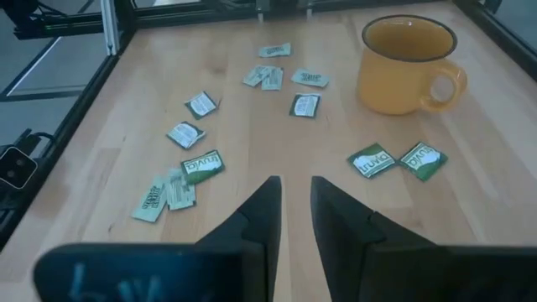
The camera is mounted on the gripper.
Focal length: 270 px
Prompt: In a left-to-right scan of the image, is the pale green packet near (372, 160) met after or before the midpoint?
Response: After

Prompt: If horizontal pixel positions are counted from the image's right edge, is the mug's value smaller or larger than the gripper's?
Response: Smaller

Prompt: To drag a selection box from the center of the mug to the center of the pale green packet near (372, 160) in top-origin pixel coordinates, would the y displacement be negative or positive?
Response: Positive

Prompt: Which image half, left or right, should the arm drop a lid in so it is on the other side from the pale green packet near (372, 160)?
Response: Left

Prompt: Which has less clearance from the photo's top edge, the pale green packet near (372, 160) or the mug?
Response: The mug

